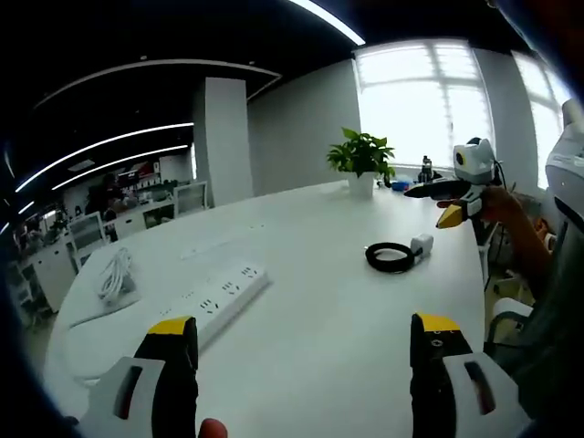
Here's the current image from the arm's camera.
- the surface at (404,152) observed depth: 1963mm
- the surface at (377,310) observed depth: 223mm
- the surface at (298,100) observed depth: 2660mm
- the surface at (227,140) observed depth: 2736mm
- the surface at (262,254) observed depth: 406mm
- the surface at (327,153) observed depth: 2633mm
